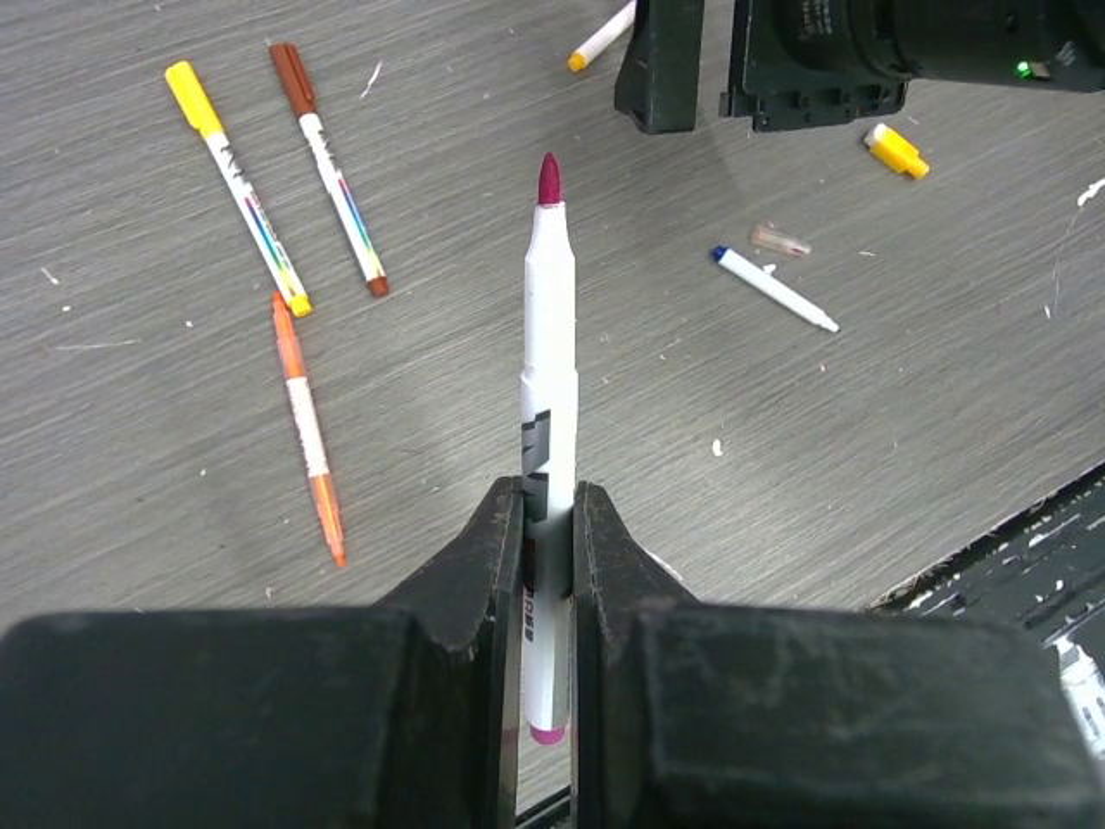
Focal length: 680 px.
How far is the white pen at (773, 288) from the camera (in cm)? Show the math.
Physical size ≈ 8.5 cm
Opposite edges: (714, 249), (836, 330)
Size in pixels = √((836 - 714)² + (330 - 249)²) = 146 px
Distance = focal length · physical size / size in pixels = 680 · 8.5 / 146 = 39.6 cm
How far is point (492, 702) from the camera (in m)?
0.074
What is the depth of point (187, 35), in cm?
34.4
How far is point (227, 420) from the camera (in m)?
0.325
